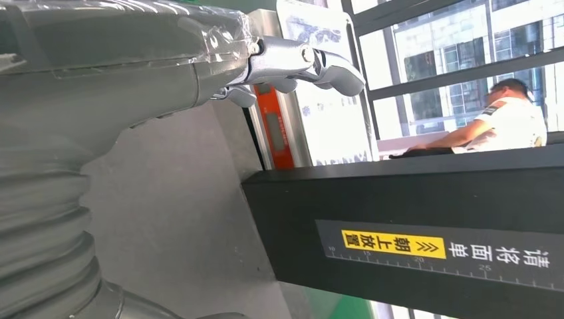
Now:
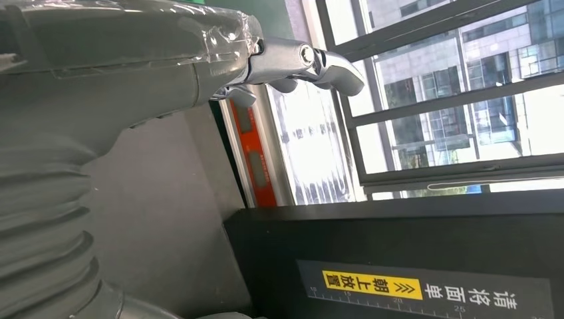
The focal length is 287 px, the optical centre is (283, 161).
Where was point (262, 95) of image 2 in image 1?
hidden
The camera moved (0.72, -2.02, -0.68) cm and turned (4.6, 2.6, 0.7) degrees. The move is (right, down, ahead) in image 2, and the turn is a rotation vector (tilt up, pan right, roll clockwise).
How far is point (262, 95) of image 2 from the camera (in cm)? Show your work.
In image 1: hidden, so can't triangulate
Depth by eye ≈ 38.9 cm
